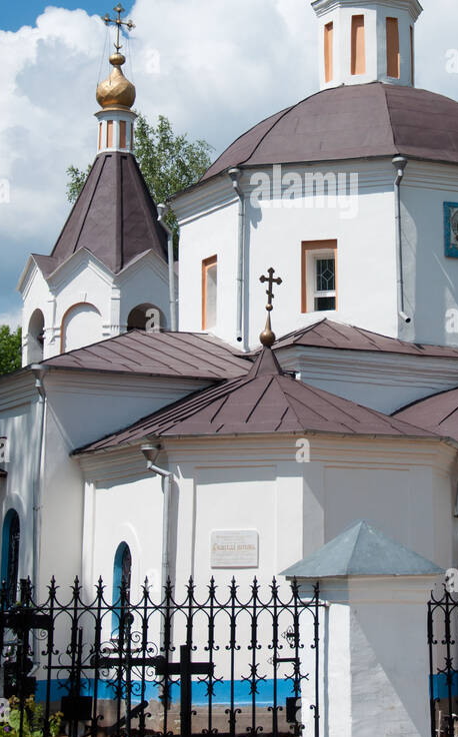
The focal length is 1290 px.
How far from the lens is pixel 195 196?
20.2 metres

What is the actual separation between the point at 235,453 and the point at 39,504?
137 inches

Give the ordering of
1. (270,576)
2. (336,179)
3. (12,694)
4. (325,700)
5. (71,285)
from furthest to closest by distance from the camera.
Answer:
(71,285) > (336,179) > (270,576) > (12,694) > (325,700)

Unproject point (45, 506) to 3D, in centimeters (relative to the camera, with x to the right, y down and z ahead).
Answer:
(-237, 177, 1712)

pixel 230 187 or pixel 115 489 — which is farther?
pixel 230 187

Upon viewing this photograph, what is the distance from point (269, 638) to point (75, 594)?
5.12 meters

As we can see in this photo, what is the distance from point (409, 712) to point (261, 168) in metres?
11.9

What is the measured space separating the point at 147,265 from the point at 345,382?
8191 millimetres

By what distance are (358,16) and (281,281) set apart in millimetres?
5552

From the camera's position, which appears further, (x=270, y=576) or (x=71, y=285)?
(x=71, y=285)

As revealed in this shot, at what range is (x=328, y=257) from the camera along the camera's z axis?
1888 cm

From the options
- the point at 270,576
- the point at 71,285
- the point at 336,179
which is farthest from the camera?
the point at 71,285

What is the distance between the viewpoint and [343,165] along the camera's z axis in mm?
18576

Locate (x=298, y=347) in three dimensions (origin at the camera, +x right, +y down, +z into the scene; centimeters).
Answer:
(91, -28, 1689)

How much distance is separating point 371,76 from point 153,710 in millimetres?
11224

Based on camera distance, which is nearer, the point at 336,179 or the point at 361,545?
the point at 361,545

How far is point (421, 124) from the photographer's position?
19.2 metres

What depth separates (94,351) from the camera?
18.5m

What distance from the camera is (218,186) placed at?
19.6m

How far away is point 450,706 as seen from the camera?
8761mm

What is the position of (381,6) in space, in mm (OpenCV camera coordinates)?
(2542, -6058, 21043)

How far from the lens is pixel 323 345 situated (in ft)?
55.9

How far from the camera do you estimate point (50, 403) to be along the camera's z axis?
17313 millimetres
